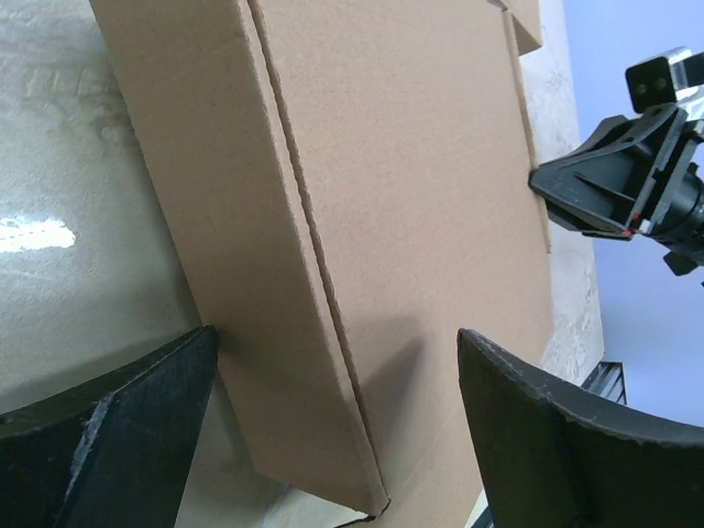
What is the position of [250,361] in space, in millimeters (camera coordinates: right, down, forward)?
(-37, 32, 146)

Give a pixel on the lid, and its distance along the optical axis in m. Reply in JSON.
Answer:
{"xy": [418, 198], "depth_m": 0.172}

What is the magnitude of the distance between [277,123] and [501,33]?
23.9 centimetres

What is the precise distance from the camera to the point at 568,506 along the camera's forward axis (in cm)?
7.2

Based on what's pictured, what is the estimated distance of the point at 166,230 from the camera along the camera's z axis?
0.563 feet

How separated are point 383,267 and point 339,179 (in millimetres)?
34

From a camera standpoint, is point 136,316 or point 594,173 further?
point 594,173

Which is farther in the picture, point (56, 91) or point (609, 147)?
point (609, 147)

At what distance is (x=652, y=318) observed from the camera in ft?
2.163

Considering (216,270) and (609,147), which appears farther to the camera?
(609,147)

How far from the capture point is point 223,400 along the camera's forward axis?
184 mm

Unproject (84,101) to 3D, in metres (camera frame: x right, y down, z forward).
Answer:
(-0.099, -0.060, 0.152)

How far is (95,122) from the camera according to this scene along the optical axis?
0.155 m

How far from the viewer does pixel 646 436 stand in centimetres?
6.1

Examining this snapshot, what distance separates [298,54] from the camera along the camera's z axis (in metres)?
0.121

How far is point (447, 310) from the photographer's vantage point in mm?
184

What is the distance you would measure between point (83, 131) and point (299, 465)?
142 millimetres

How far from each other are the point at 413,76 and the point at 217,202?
3.98 inches
